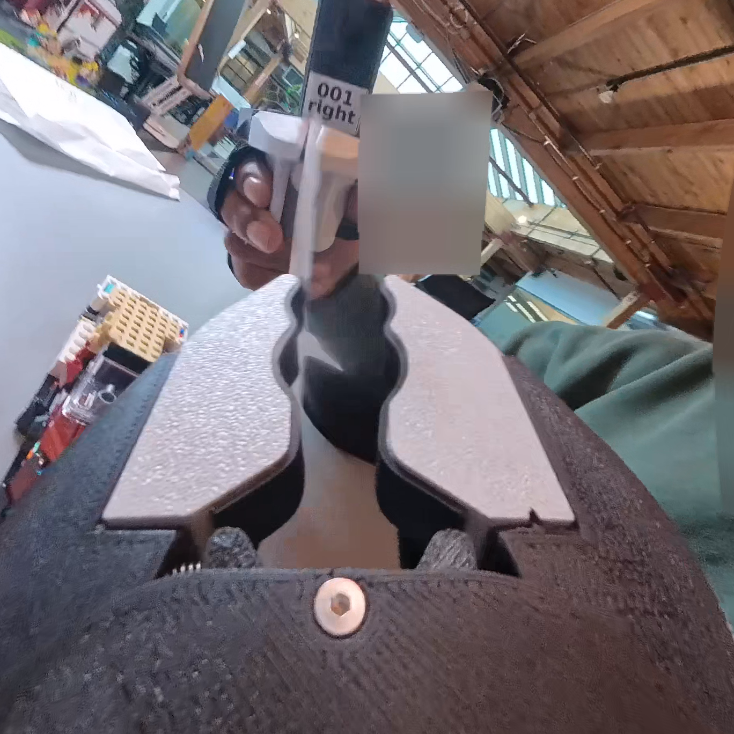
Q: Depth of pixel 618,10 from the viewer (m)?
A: 2.907 metres
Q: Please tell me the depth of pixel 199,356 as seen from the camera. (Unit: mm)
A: 92 millimetres
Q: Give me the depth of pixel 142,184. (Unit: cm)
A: 50.8 centimetres
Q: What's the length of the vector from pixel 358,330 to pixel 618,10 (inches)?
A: 159.3 inches
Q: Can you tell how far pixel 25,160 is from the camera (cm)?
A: 34.7 centimetres
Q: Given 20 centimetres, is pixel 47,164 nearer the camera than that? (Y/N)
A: N
